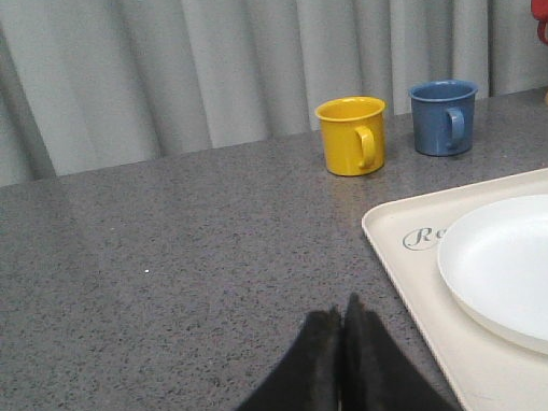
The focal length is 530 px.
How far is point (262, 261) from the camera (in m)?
0.454
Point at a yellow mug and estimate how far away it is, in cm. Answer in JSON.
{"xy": [352, 133], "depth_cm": 56.4}
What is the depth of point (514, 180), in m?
0.516
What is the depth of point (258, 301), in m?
0.404
